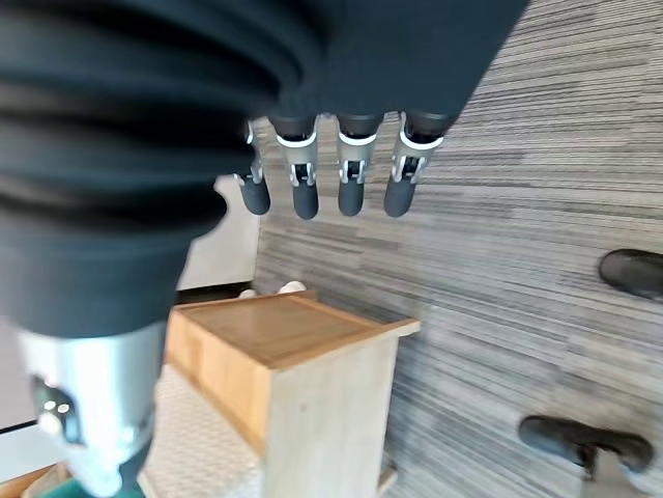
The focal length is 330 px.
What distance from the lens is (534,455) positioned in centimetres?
57.8

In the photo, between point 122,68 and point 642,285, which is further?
point 642,285

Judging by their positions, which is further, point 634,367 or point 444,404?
point 444,404

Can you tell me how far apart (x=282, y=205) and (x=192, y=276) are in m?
0.35

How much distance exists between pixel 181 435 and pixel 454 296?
0.53 m

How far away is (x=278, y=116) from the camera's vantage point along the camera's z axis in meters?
0.07

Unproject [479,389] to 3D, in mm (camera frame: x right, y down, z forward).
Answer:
(312, 238, 628)

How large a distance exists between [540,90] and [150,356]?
0.68 m

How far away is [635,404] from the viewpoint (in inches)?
18.97

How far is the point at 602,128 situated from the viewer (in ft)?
1.61

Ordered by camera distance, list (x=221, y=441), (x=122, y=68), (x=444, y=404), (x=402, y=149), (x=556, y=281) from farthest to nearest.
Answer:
1. (x=444, y=404)
2. (x=556, y=281)
3. (x=221, y=441)
4. (x=402, y=149)
5. (x=122, y=68)

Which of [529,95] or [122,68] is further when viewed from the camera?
[529,95]

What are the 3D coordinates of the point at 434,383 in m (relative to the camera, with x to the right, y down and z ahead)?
(0.247, 0.246, 0.682)

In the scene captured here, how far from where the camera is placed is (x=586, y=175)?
50.6cm

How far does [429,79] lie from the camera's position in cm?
7.1

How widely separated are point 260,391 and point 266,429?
0.05 m

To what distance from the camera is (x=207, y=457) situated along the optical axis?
43.3cm

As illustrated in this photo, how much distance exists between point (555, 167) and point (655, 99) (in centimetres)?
14.4

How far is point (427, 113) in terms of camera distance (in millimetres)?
81

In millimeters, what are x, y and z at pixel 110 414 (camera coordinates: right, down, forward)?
(-47, 34, 75)

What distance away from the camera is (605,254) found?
49.4 centimetres

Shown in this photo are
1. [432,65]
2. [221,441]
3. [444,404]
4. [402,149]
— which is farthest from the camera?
[444,404]

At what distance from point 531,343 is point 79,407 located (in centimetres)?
66.4
